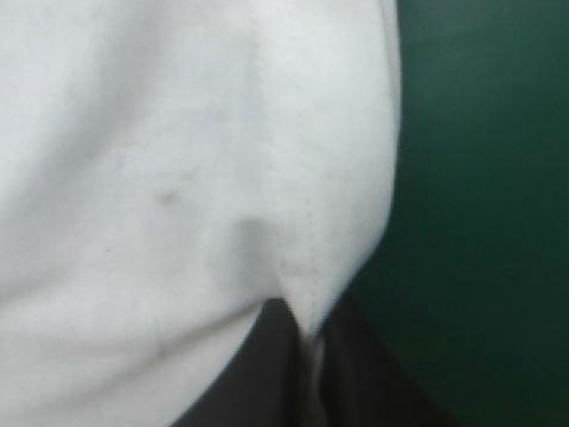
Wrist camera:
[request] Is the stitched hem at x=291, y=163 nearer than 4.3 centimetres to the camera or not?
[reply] nope
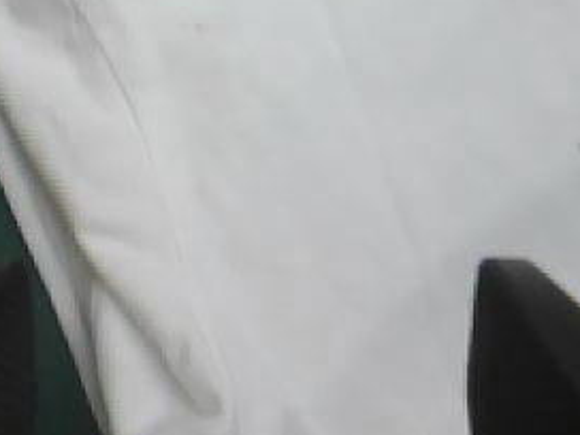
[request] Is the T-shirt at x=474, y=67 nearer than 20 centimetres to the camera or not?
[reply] nope
